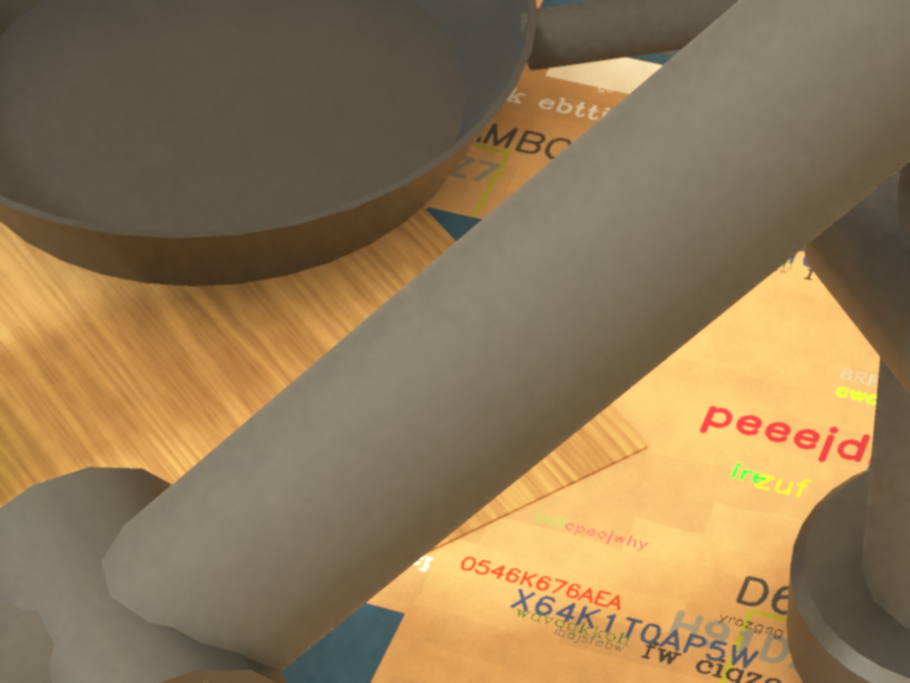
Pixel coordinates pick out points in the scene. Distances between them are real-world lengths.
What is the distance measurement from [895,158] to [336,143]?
39.4cm

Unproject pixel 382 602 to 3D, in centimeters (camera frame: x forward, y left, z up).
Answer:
(108.4, 2.3, -8.4)

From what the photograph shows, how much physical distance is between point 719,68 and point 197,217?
0.373m

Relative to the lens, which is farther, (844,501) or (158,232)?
(158,232)

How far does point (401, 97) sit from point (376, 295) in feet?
0.336

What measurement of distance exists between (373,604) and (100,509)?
0.433 feet

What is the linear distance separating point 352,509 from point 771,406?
257 millimetres

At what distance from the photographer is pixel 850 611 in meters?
1.029

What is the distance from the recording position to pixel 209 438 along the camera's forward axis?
44.74 inches

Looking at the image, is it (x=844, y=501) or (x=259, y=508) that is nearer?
(x=259, y=508)

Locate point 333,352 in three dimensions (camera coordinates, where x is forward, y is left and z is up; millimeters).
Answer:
(942, 34, -3)

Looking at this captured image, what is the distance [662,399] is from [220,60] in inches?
9.38

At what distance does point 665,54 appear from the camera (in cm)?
127.7

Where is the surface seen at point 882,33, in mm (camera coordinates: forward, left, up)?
(853, -108, 77)

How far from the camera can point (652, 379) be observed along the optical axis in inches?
45.39

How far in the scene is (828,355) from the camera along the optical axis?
3.804ft

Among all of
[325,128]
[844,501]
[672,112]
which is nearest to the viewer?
[672,112]

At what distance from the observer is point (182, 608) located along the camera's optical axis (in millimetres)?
947

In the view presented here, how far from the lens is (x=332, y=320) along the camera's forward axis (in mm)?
1176

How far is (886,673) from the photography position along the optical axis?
1.012 metres

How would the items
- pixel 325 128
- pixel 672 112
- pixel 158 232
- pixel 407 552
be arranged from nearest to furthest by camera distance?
pixel 672 112 → pixel 407 552 → pixel 158 232 → pixel 325 128

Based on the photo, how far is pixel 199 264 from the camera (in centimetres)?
116.8

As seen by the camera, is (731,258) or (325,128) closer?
(731,258)
